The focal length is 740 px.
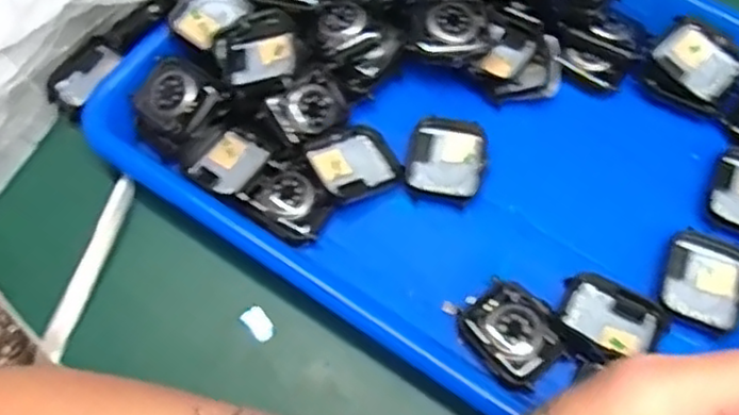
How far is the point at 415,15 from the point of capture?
1.251 ft

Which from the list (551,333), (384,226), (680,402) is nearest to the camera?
(680,402)

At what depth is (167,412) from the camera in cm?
27.2

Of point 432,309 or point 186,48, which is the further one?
point 186,48

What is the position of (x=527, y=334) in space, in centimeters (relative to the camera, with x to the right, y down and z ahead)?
(7.0, 5.6, 32.4)

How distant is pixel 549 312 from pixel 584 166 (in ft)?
0.273

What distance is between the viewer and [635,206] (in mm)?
361

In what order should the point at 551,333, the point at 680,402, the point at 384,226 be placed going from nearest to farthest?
the point at 680,402
the point at 551,333
the point at 384,226

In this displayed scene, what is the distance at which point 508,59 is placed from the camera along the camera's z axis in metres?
0.381

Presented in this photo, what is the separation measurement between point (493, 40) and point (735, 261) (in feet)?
0.515

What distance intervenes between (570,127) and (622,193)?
43 millimetres

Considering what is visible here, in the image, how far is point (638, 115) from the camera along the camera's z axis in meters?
0.380

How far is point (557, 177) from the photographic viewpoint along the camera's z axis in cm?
36.8

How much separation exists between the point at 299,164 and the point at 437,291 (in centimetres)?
9.1

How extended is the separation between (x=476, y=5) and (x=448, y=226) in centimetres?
11.8

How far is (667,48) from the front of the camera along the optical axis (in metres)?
0.385

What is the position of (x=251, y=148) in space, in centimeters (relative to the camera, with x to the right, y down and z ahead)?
(-5.9, -3.0, 36.7)

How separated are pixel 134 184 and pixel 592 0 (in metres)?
0.250

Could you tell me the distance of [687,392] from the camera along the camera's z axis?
0.214 metres

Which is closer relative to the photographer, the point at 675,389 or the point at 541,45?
the point at 675,389

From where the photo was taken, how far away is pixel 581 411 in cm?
22.4

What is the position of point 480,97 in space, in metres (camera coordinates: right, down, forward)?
(0.057, -0.057, 0.380)
